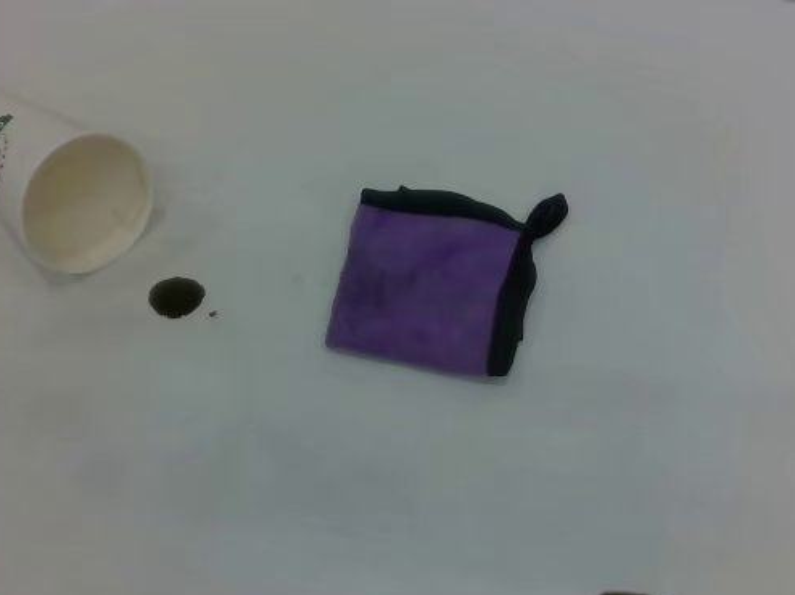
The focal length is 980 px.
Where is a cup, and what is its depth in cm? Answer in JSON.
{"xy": [71, 190], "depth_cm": 60.9}
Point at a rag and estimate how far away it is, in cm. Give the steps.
Position in the image: (430, 287)
Endpoints: (346, 250), (533, 290)
Apparent span = sqrt((533 - 346)**2 + (290 - 250)**2) = 191 px
Actual span ~ 11.7 cm
Distance from the camera = focal length * actual span / apparent span = 980 * 11.7 / 191 = 60.0 cm
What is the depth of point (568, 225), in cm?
61.4
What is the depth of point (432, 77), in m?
0.690
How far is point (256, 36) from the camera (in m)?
0.722
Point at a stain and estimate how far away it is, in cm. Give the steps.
Position in the image: (177, 298)
Endpoints: (158, 314), (192, 280)
Apparent span = sqrt((192 - 158)**2 + (314 - 280)**2) = 48 px
Actual span ~ 3.0 cm
Distance from the camera = focal length * actual span / apparent span = 980 * 3.0 / 48 = 61.2 cm
